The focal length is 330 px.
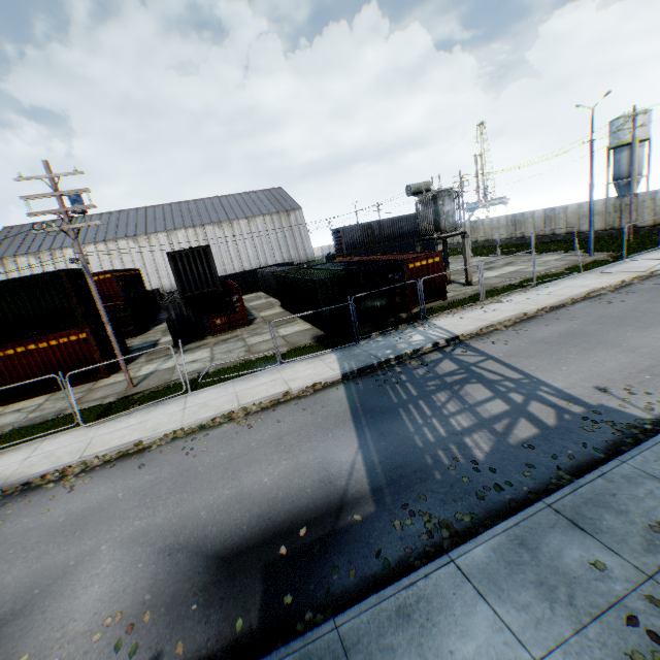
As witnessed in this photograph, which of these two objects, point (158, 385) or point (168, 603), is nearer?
point (168, 603)

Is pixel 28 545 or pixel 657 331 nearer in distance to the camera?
pixel 28 545

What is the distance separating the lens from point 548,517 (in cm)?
520

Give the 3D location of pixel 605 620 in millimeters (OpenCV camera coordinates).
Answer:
(3202, 3369, 3830)

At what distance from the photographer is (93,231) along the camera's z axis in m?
53.1

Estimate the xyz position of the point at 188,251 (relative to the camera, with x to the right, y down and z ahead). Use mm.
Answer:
(-8755, -4871, 20375)

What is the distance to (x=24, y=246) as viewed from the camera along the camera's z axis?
162 ft

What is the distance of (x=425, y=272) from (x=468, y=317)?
4347 millimetres

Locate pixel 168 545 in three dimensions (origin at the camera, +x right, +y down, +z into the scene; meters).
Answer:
(-3.13, 4.17, 6.40)

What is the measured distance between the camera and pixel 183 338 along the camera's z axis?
74.4ft

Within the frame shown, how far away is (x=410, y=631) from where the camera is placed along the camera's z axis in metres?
4.09

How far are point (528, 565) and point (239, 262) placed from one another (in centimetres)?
5673

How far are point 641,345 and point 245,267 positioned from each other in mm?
53304

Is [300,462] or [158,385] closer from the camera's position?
[300,462]

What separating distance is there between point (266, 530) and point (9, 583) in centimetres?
497

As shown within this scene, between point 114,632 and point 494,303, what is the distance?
18.1 m

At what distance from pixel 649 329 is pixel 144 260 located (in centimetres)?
5824

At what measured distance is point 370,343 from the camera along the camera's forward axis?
49.0ft

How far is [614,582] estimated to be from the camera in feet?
13.7

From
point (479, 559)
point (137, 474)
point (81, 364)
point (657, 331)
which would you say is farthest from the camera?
point (81, 364)

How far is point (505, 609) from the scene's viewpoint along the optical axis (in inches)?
162

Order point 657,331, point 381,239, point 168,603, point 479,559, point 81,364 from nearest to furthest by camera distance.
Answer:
1. point 479,559
2. point 168,603
3. point 657,331
4. point 81,364
5. point 381,239

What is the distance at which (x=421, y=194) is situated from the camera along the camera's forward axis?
22.8 meters
